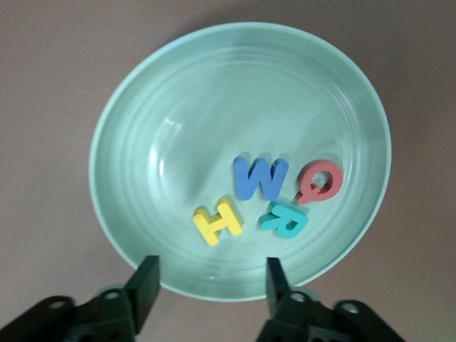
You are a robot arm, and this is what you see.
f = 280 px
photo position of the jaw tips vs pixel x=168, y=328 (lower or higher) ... Higher
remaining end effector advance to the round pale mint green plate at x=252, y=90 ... 0.026m
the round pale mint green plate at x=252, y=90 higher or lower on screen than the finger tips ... Higher
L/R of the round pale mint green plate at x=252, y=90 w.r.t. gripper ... Right
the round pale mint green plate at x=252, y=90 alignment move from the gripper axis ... Right by 0.025m, up by 0.115m
